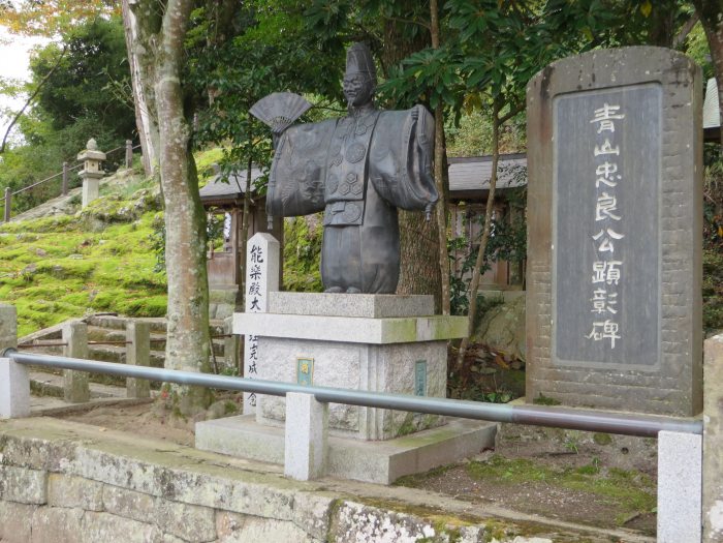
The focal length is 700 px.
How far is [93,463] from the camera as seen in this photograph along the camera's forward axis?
4.59 metres

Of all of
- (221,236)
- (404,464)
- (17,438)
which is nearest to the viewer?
(404,464)

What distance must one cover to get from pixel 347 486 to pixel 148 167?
72.2 feet

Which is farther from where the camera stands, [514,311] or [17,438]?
[514,311]

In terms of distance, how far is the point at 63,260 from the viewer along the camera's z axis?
17484mm

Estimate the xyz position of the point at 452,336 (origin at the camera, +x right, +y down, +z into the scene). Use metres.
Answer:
(0.67, 0.48, 5.12)

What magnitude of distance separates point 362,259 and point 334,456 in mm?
1361

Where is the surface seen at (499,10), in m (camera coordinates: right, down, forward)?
(1.31, -2.46, 6.61)

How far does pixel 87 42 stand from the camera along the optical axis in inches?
1003

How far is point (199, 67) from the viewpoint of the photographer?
786cm

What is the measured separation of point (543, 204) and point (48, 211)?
2309 cm

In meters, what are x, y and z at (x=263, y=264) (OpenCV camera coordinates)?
(-0.97, -0.07, 6.96)

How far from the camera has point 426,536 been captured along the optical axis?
3.24 meters

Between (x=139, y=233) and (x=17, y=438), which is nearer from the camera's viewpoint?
(x=17, y=438)

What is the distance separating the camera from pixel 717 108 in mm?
10562

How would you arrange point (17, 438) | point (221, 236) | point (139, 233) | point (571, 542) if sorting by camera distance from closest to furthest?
1. point (571, 542)
2. point (17, 438)
3. point (221, 236)
4. point (139, 233)

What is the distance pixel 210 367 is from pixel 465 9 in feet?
14.6

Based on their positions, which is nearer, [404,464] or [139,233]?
[404,464]

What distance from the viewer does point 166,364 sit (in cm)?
727

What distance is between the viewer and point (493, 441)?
17.6 ft

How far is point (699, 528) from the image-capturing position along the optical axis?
2703mm

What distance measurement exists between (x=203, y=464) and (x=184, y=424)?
117 inches

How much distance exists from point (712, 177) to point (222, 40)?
882cm
